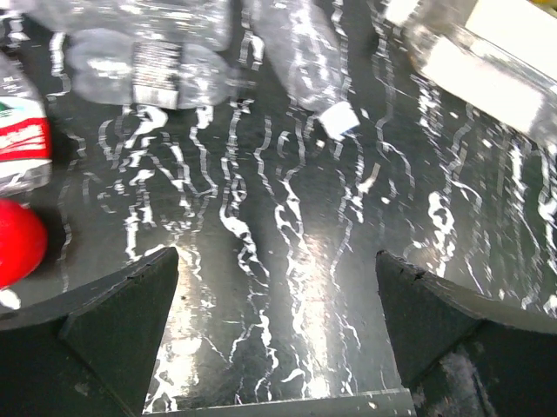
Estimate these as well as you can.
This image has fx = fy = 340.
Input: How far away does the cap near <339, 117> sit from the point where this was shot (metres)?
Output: Roughly 0.313 metres.
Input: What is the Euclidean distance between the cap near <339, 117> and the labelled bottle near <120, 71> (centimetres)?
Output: Roughly 19.3 centimetres.
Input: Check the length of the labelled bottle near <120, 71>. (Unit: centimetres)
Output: Roughly 13.6 centimetres.
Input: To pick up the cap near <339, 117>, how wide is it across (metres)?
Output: Roughly 0.032 metres.
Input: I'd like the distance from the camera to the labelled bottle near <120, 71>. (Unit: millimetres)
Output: Roughly 279 millimetres.
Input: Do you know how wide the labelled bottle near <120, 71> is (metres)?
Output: Roughly 0.053 metres.
